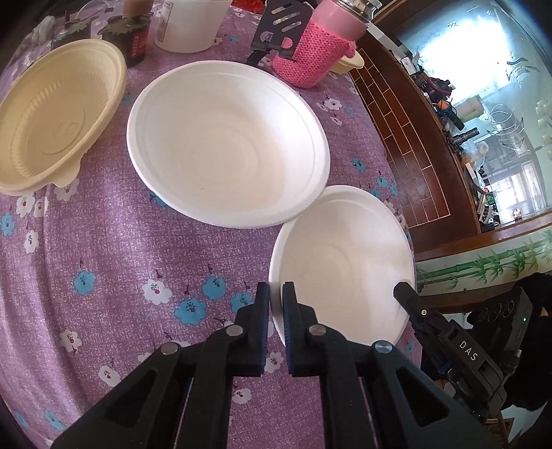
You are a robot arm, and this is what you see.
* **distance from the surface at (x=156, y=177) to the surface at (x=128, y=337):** 4.4 inches
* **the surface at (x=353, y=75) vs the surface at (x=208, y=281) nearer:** the surface at (x=208, y=281)
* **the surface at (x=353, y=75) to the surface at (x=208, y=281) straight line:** 47.8 inches
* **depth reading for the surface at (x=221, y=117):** 6.7 inches
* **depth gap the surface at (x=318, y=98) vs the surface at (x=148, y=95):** 6.8 inches
